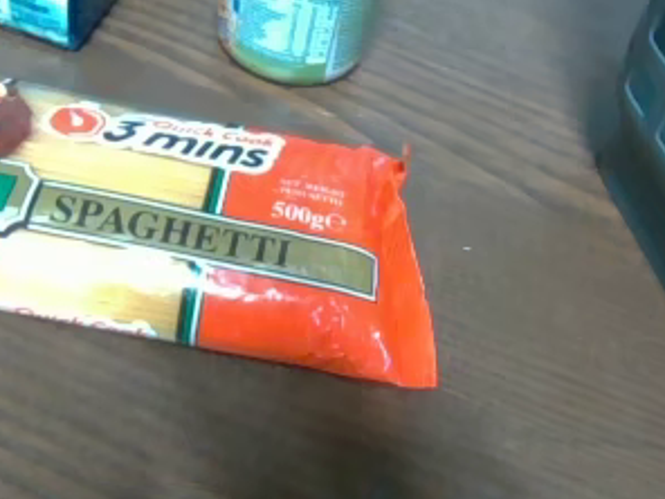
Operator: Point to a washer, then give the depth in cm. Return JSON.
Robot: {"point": null, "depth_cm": null}
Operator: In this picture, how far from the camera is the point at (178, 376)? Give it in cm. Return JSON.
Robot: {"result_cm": 22.4}
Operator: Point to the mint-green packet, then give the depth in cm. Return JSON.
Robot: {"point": null, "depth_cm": null}
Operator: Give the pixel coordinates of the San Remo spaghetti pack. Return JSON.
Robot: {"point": [48, 232]}
